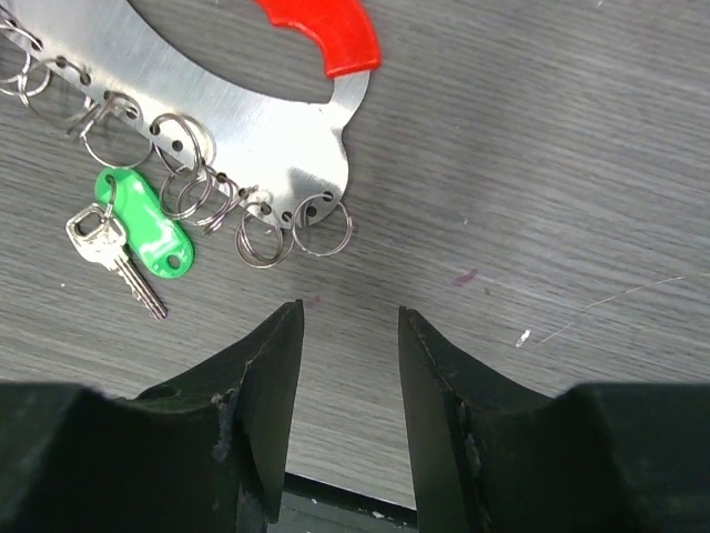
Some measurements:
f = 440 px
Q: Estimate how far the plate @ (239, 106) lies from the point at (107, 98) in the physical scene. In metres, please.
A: roughly 0.050m
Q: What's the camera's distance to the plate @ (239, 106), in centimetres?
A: Roughly 15.8cm.
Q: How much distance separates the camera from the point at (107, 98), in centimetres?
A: That's 16.0cm.
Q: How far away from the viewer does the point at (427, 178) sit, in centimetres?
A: It's about 16.1cm away.
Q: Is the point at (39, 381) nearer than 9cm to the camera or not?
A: no
